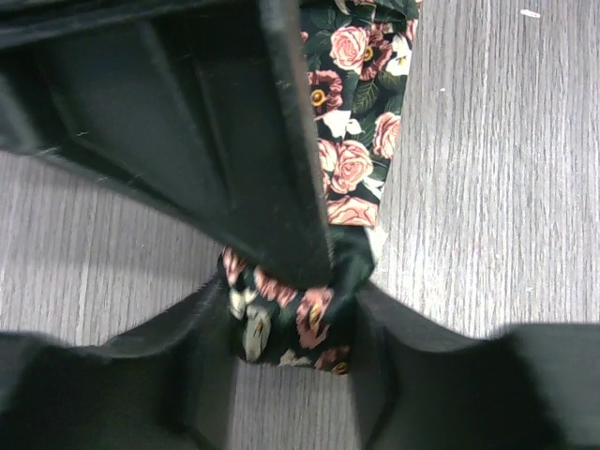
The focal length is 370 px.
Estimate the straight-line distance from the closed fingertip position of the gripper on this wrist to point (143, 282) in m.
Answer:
0.06

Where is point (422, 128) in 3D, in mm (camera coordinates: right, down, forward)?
(52, -42, 157)

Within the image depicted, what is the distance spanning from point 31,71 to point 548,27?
0.634ft

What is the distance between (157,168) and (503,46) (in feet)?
0.52

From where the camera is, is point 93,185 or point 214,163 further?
point 93,185

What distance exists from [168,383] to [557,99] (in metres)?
0.18

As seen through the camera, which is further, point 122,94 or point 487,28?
point 487,28

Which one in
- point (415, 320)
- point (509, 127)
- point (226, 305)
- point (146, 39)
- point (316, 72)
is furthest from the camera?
point (509, 127)

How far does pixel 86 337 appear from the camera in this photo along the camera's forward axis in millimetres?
152

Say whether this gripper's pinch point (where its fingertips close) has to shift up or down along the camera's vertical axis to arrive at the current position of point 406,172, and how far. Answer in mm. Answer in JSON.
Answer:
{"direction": "up", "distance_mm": 41}

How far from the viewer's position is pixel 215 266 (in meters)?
0.15

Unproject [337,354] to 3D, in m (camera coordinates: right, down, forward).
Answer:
(0.011, 0.040, 0.116)

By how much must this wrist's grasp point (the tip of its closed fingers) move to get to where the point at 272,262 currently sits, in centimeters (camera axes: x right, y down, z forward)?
(-0.5, -0.8, -4.7)

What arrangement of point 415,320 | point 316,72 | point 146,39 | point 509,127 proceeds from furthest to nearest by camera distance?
point 509,127 → point 316,72 → point 415,320 → point 146,39

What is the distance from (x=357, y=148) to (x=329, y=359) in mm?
73

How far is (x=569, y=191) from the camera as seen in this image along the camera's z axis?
0.15 metres

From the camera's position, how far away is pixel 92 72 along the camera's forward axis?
73mm

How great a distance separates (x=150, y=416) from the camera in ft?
0.20

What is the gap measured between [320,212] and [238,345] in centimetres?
5.4

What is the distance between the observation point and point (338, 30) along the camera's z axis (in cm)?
13.7

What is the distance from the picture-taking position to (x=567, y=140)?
0.16m

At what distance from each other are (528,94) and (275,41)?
143 mm

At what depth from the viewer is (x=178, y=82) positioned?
7.1 centimetres

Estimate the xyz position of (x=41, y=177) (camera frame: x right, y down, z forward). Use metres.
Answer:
(-0.114, -0.022, 0.160)

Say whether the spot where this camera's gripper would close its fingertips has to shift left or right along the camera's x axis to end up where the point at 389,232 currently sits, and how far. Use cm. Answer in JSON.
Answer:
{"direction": "right", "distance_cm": 4.0}

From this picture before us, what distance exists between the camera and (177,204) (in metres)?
0.09
